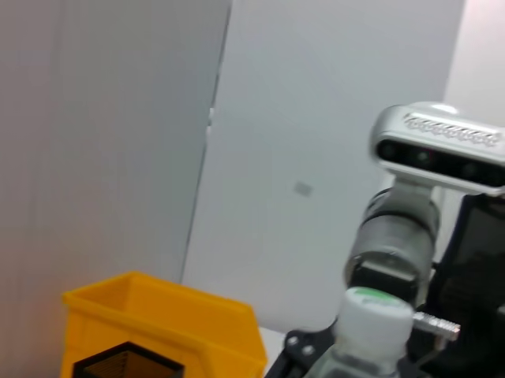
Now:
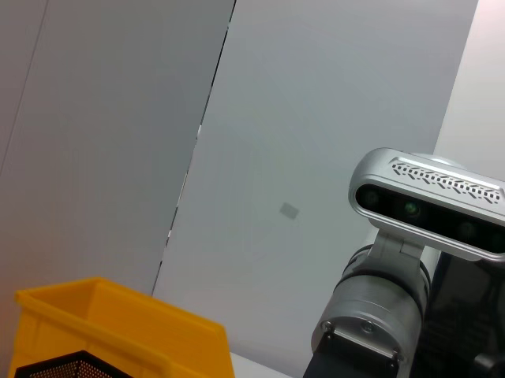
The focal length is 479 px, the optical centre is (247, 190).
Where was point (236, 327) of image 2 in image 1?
[263, 303]
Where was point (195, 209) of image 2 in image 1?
[213, 197]
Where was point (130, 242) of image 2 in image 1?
[156, 235]
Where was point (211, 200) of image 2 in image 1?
[227, 186]
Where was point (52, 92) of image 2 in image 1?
[70, 107]
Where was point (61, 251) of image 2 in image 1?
[95, 251]
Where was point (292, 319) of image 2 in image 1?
[316, 291]
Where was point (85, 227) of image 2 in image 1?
[114, 226]
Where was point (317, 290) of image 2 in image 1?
[337, 262]
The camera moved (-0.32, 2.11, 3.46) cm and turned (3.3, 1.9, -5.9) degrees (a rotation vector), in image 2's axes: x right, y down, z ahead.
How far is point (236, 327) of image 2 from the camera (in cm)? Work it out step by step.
Same point in image 1: (263, 303)
Lens distortion: small
Corrected for the turn = (263, 303) rotated by (-3.3, -1.9, 5.9) degrees = (234, 333)
Disparity in y = 333 - 327 = 6 px, too small to triangulate
Depth ~ 85.2 cm
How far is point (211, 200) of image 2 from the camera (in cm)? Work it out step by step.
Same point in image 1: (227, 186)
Lens distortion: small
Corrected for the turn = (227, 186) rotated by (-3.3, -1.9, 5.9) degrees = (210, 211)
Disparity in y = 211 - 200 = 11 px
Pixels from centre = 211 - 190 = 21 px
Depth = (focal length * move down - pixels from centre * move ahead) / disparity = (479 * 2.11 - 21 * 3.46) / 11 = (1010.69 - 72.66) / 11 = 938.03 / 11 = 85.3 cm
